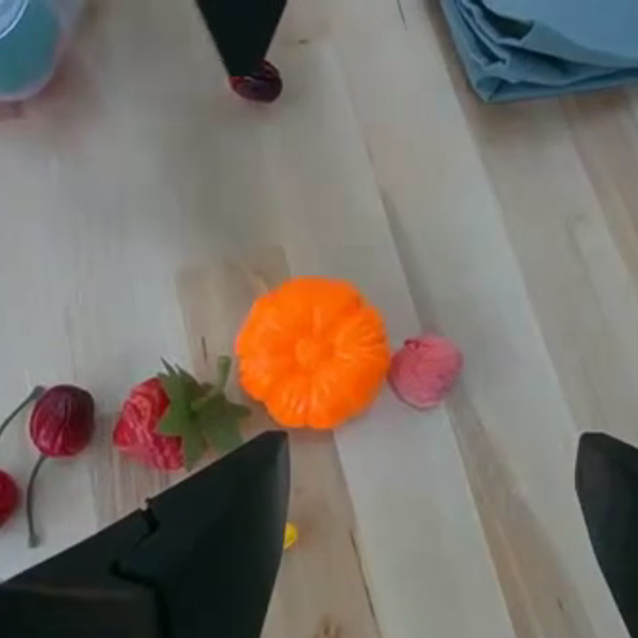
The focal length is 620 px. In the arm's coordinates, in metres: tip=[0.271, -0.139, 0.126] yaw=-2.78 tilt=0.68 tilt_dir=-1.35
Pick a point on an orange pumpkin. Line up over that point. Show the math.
Orange pumpkin: at (314, 352)
Spot straight below the gripper: (370, 508)
Gap right in the picture ~ -0.022 m
Gap up in the picture ~ 0.046 m
Picture right, in the arm's axes = (cos(yaw), sin(yaw)) = (cos(-2.78), sin(-2.78)) = (-0.935, -0.354)
Picture up, in the arm's axes = (-sin(yaw), cos(yaw)) = (0.354, -0.935)
Move = gap right * picture right + gap up * picture up = -0.022 * (-0.935, -0.354) + 0.046 * (0.354, -0.935) = (0.037, -0.035) m
Target = tip + move = (0.271, -0.139) + (0.037, -0.035) = (0.308, -0.174) m
Distance to move = sqrt(0.037**2 + (-0.035)**2) = 0.051 m
Lined up before the move (within 0.02 m)? 0.051 >= 0.02, so no
